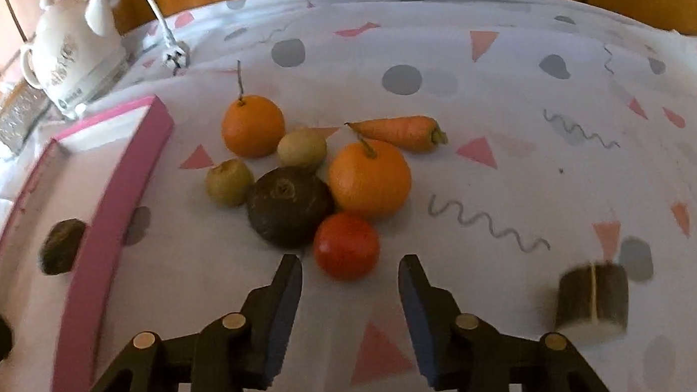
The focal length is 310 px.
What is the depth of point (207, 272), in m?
0.140
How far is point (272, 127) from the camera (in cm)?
17.7
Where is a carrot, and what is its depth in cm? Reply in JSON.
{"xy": [421, 134], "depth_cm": 16.4}
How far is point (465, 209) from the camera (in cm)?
14.9
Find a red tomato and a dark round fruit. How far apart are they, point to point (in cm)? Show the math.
Red tomato: pixel (346, 243), depth ≈ 12.4 cm
Dark round fruit: pixel (290, 202), depth ≈ 13.9 cm
Difference across the image ≈ 3.0 cm
Depth difference = 13.9 - 12.4 = 1.5 cm
Distance = √(difference across the image² + depth difference²) = √(3.0² + 1.5²) = 3.4 cm
